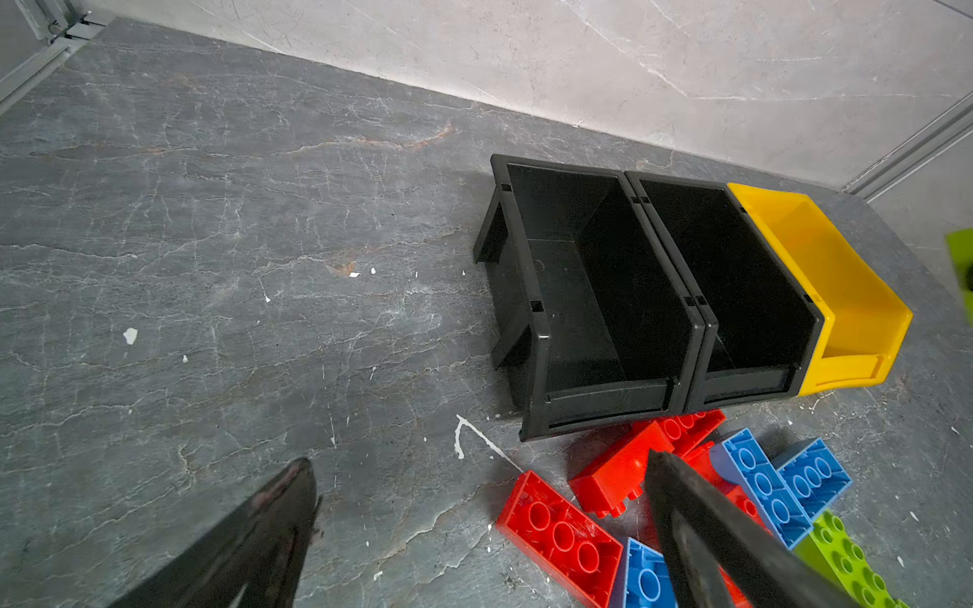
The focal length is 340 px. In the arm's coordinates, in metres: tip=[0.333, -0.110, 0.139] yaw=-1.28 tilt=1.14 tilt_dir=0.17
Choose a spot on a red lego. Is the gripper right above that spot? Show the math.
Red lego: pixel (575, 552)
Where the gripper would land: (427, 530)
Gap right in the picture ≈ 0.078 m
Gap up in the picture ≈ -0.011 m
Picture right, in the arm's axes = (cos(yaw), sin(yaw)) = (cos(-1.28), sin(-1.28)) = (0.287, -0.958)
Picture up, in the arm's axes = (-sin(yaw), cos(yaw)) = (0.958, 0.287)
Move = gap right × picture right + gap up × picture up = 0.078 × (0.287, -0.958) + (-0.011) × (0.958, 0.287) = (0.012, -0.078) m
Goal = tip + move = (0.333, -0.110) + (0.012, -0.078) = (0.345, -0.188) m
Distance to move = √(0.012² + (-0.078)²) = 0.079 m
Lined up (within 0.02 m)? 0.079 ≥ 0.02, so no
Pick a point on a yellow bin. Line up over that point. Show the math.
Yellow bin: pixel (866, 315)
Where the gripper would land: (427, 530)
Gap right in the picture ≈ 0.387 m
Gap up in the picture ≈ 0.153 m
Picture right, in the arm's axes = (cos(yaw), sin(yaw)) = (cos(-1.28), sin(-1.28)) = (0.287, -0.958)
Picture up, in the arm's axes = (-sin(yaw), cos(yaw)) = (0.958, 0.287)
Move = gap right × picture right + gap up × picture up = 0.387 × (0.287, -0.958) + 0.153 × (0.958, 0.287) = (0.258, -0.327) m
Goal = tip + move = (0.333, -0.110) + (0.258, -0.327) = (0.591, -0.437) m
Distance to move = √(0.258² + (-0.327)²) = 0.417 m
Lined up before the move (within 0.02 m)? 0.417 ≥ 0.02, so no
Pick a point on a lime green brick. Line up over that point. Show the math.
Lime green brick: pixel (829, 552)
Where the gripper would land: (427, 530)
Gap right in the picture ≈ 0.272 m
Gap up in the picture ≈ -0.012 m
Picture right, in the arm's axes = (cos(yaw), sin(yaw)) = (cos(-1.28), sin(-1.28)) = (0.287, -0.958)
Picture up, in the arm's axes = (-sin(yaw), cos(yaw)) = (0.958, 0.287)
Move = gap right × picture right + gap up × picture up = 0.272 × (0.287, -0.958) + (-0.012) × (0.958, 0.287) = (0.067, -0.264) m
Goal = tip + move = (0.333, -0.110) + (0.067, -0.264) = (0.400, -0.374) m
Distance to move = √(0.067² + (-0.264)²) = 0.272 m
Lined up before the move (within 0.02 m)? 0.272 ≥ 0.02, so no
